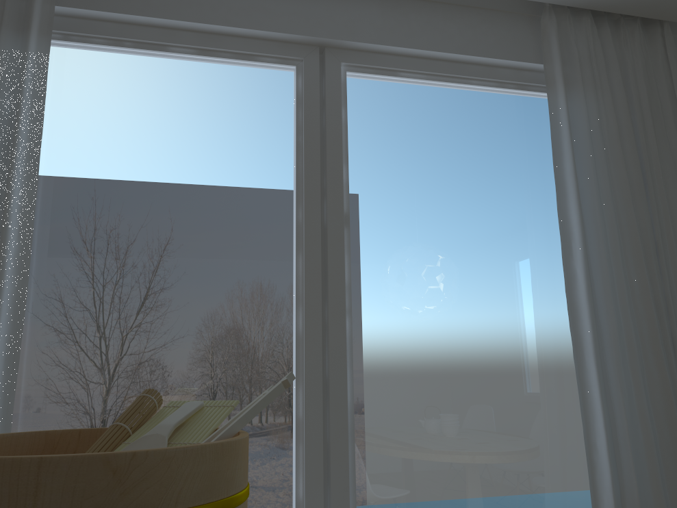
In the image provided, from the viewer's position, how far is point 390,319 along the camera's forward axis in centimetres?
229

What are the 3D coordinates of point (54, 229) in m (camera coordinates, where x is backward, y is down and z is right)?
(-2.06, -0.08, -0.97)

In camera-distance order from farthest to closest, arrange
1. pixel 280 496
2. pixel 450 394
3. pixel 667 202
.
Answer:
pixel 667 202 > pixel 450 394 > pixel 280 496

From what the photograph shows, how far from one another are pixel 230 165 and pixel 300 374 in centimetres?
81

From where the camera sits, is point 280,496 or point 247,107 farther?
point 247,107

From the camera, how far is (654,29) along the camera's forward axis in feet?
8.98

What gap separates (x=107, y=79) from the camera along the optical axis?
7.25ft

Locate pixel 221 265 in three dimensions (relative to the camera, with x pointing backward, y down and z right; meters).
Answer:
(-2.18, 0.04, -0.42)

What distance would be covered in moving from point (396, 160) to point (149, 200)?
968mm

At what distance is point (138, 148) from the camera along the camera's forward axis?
2190mm

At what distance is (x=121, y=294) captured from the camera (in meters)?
2.08

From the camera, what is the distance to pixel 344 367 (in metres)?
2.18

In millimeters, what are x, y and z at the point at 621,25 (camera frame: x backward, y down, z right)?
(-2693, -1036, 1284)

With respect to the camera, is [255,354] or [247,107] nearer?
[255,354]

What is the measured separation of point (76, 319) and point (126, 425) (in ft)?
4.28

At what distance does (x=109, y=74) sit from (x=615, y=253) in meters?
2.06

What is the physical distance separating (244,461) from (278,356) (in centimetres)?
146

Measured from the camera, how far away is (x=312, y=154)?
231 cm

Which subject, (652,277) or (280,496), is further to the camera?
(652,277)

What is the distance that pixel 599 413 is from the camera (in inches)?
88.0

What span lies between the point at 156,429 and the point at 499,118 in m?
2.16

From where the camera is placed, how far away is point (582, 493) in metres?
2.34

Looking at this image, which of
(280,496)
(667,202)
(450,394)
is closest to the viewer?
(280,496)
